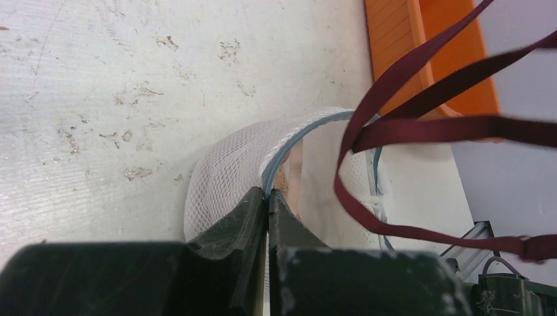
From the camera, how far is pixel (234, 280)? Pixel (234, 280) appears at a camera distance of 0.058 m.
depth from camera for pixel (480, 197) The z-distance from the camera to pixel (480, 197) is 0.647 m.
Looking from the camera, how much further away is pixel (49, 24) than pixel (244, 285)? Measured from the camera, pixel (49, 24) sits behind pixel (244, 285) by 0.149 m.
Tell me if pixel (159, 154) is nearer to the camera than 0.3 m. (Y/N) Y
